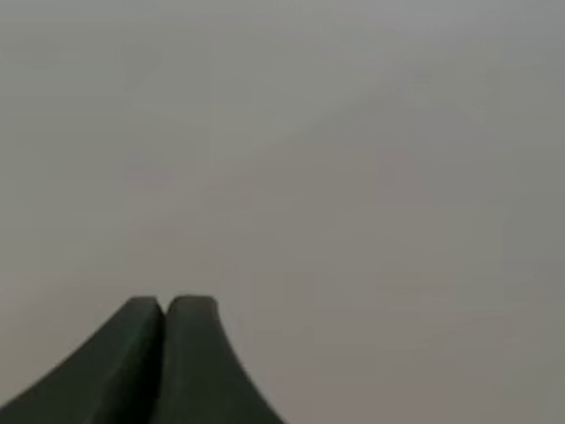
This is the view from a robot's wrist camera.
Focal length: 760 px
Of the pair the point at [542, 71] and the point at [316, 230], the one farther out is the point at [316, 230].
The point at [261, 61] appears at a camera distance of 42.2 cm.
In camera coordinates, the point at [226, 305] has a depth of 50.9 cm.
From the viewpoint of this photo, the point at [363, 230] is 47.0 cm away.
In camera coordinates, the point at [442, 242] has a depth of 46.8 cm.
In this image, the depth of the point at [8, 59] is roughly 43.5 cm.
Straight-line distance, the point at [316, 230] to the point at [542, 71]: 16.1 cm.
